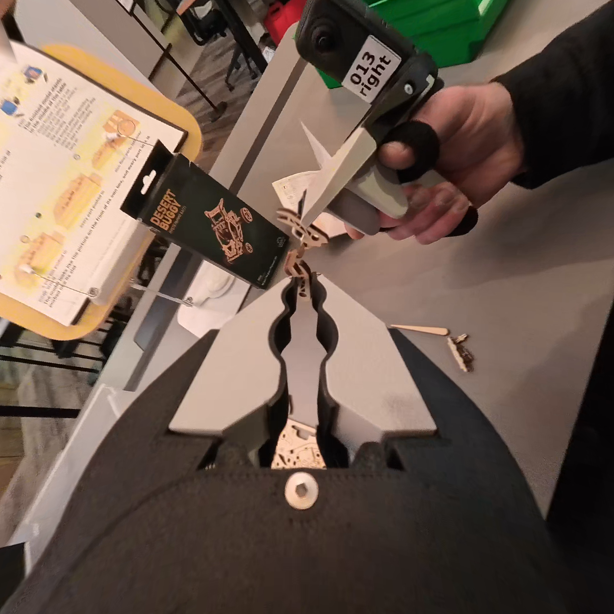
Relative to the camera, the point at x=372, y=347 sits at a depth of 8.7 cm.
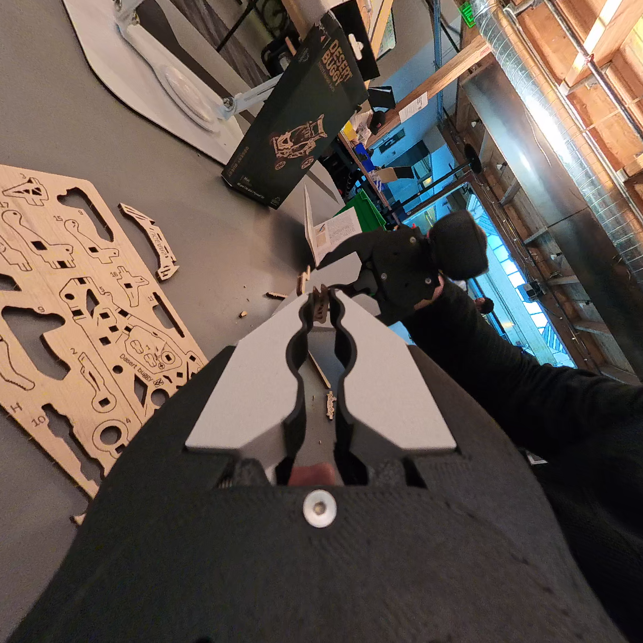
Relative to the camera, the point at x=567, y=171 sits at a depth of 319.3 cm.
